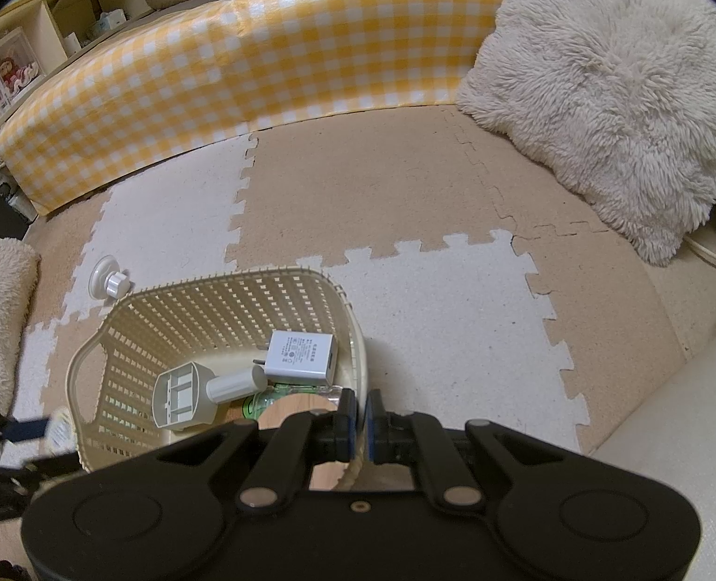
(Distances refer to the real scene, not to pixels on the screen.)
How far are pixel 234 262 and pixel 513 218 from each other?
292 mm

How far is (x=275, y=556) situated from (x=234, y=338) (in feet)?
0.79

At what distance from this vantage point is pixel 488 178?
1.201 ft

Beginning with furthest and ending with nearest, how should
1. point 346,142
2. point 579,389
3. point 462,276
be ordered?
point 346,142, point 462,276, point 579,389

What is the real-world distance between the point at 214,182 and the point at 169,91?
16.3cm

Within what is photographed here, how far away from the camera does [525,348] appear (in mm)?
254

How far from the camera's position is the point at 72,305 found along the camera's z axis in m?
0.36

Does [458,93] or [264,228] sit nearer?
[264,228]

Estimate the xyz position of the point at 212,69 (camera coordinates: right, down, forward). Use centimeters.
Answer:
(-19.6, -30.2, 37.2)

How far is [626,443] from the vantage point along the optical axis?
0.542 feet

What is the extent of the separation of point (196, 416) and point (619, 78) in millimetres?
473

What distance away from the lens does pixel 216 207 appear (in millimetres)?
400

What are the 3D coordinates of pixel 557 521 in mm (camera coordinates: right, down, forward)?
(33, 38, 41)

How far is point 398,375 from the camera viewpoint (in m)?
0.26

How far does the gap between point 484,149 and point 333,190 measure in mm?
199

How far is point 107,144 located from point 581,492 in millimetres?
667

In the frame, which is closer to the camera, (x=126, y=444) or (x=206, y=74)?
(x=126, y=444)

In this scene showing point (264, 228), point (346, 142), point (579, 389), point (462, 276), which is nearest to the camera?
point (579, 389)

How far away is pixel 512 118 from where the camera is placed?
35.4cm

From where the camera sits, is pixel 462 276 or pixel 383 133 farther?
pixel 383 133

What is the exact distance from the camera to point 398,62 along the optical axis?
1.361 ft

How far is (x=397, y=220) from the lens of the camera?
1.127 ft

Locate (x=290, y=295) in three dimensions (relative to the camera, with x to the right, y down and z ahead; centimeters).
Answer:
(-4.4, 0.3, 22.4)
